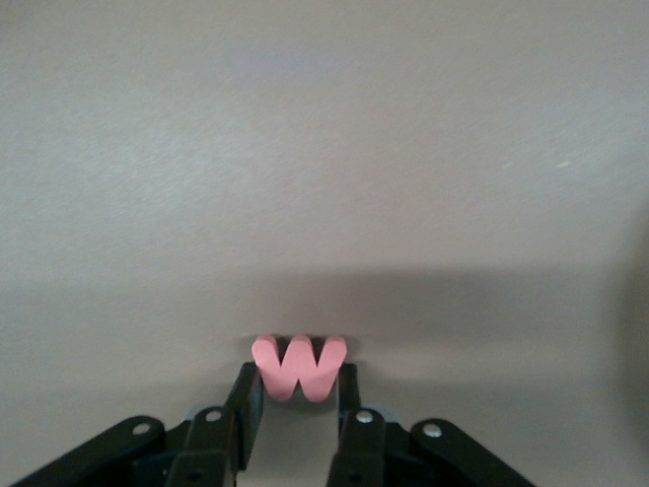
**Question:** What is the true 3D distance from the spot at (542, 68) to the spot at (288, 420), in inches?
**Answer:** 7.2 in

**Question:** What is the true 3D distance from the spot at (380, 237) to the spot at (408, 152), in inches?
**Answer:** 1.5 in

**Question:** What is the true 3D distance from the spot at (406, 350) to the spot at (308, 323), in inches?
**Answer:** 1.7 in

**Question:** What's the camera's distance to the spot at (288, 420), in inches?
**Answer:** 6.5 in

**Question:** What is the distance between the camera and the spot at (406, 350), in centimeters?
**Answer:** 16.6 cm

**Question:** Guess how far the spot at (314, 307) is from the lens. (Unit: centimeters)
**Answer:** 16.5 cm

